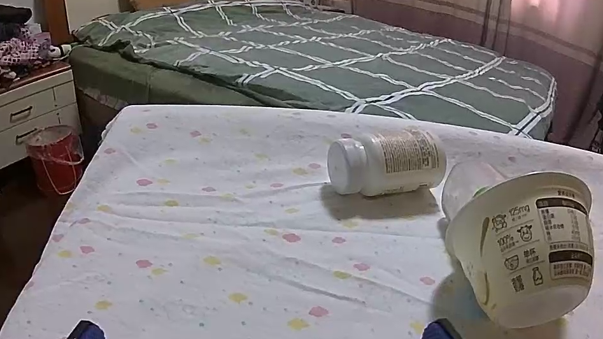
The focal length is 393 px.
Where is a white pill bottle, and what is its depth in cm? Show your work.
Pixel: (385, 169)
Edge pixels: (382, 133), (390, 193)
Span in the image = sqrt((390 - 382)^2 + (193 - 133)^2) = 61 px
True span ≈ 4.3 cm
Distance = focal length * true span / span in the image = 393 * 4.3 / 61 = 27.7 cm
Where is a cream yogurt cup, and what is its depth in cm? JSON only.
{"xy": [525, 246], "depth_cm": 14.9}
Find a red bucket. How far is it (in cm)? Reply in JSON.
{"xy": [55, 158], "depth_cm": 152.8}
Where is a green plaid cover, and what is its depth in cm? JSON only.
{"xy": [313, 61], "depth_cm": 127.8}
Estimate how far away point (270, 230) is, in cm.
24.9
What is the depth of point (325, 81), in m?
1.069
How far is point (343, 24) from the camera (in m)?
2.068
